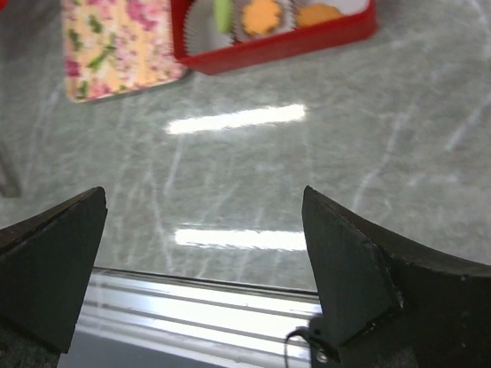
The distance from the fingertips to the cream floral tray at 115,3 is 17 inches.
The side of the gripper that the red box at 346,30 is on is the right.
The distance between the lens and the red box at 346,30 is 12 inches.
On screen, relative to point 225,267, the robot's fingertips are higher.
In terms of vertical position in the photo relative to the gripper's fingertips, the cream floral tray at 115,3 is further up.
